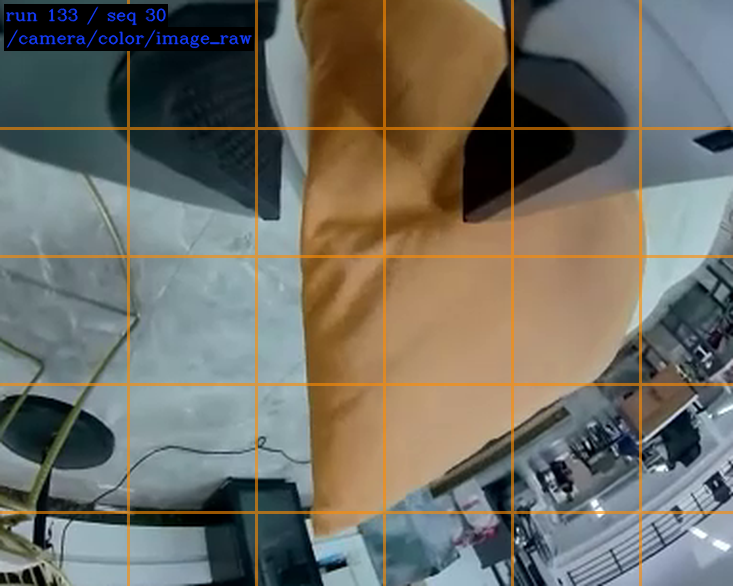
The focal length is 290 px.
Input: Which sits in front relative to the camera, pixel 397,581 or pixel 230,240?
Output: pixel 230,240
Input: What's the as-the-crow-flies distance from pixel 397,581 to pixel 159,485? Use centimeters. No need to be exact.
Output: approx. 181cm
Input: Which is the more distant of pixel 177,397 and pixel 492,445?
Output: pixel 492,445
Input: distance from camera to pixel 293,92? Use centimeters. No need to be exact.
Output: approx. 21cm
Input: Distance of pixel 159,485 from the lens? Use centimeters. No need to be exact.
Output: approx. 92cm
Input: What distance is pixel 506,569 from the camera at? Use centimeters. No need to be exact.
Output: approx. 335cm
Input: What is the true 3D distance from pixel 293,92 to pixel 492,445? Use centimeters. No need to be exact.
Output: approx. 269cm
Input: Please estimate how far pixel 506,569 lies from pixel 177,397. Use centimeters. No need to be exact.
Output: approx. 605cm
